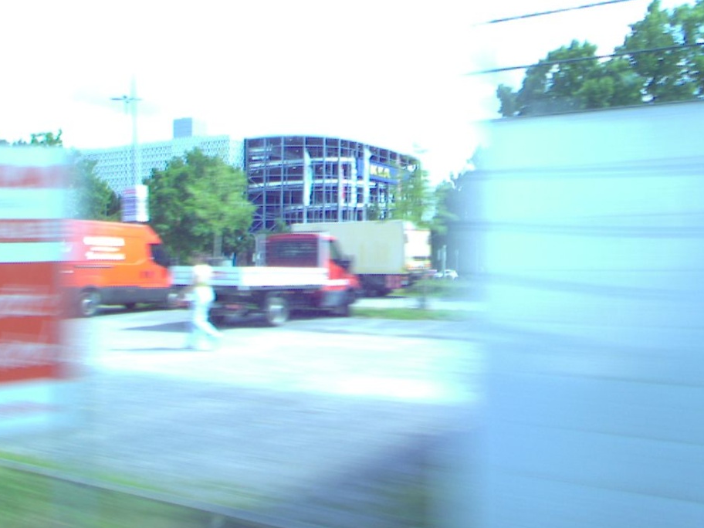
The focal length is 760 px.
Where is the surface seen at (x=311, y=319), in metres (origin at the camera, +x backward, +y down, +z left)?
(-20.14, 1.41, 1.09)

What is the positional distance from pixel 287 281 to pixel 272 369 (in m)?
7.56

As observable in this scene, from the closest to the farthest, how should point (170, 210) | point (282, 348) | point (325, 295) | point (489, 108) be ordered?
point (489, 108)
point (282, 348)
point (325, 295)
point (170, 210)

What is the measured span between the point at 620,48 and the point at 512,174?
61 cm

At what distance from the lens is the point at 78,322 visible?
134 inches

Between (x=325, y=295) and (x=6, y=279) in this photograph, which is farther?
(x=325, y=295)

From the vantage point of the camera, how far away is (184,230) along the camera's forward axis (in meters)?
48.3

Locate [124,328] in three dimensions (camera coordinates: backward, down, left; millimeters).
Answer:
(-17628, 1450, 5341)

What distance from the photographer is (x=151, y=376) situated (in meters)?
9.78

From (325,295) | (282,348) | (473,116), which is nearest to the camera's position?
(473,116)

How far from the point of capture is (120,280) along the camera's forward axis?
2153 centimetres

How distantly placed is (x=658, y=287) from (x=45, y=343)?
2.54 meters

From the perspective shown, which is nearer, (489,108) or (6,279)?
(6,279)

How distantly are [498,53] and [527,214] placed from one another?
0.87 metres

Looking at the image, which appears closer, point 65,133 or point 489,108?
point 489,108

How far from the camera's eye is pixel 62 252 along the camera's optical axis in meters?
3.32

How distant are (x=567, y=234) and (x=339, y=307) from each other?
17.7 m

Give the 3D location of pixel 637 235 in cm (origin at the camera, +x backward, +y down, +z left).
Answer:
(-289, -10, -107)

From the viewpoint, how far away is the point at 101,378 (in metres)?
9.46

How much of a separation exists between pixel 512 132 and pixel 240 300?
14789 millimetres

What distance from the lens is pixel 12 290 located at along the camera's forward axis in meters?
3.23

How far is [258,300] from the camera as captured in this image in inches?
715

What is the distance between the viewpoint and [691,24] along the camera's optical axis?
2773mm
